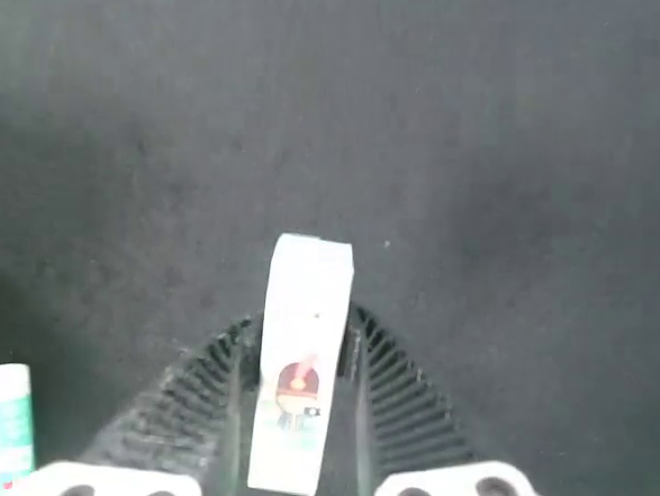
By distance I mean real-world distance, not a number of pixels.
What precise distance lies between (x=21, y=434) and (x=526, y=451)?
224 mm

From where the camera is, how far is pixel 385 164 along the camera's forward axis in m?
0.228

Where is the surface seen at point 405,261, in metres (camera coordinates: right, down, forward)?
(0.034, 0.006, 0.231)

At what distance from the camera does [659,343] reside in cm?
22.7

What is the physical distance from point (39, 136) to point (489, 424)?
0.245m

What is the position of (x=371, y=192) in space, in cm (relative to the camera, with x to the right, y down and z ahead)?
(1.9, -2.5, 22.9)

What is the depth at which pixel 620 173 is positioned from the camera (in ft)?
0.729

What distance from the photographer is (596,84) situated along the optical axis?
0.220m

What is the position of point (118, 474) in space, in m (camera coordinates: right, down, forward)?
(-0.032, 0.034, 0.077)

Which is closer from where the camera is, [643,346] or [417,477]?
[417,477]

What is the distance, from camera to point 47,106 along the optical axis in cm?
23.4

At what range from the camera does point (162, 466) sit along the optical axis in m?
0.081

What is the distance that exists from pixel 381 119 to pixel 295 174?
0.149 feet

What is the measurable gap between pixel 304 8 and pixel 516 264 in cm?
14.6

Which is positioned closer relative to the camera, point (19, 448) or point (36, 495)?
point (36, 495)

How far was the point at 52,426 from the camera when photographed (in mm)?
246

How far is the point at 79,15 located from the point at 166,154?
0.237 feet

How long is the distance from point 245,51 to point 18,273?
0.487ft

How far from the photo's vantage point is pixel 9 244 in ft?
0.790

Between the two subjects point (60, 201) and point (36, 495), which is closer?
point (36, 495)

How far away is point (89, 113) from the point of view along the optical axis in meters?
0.233
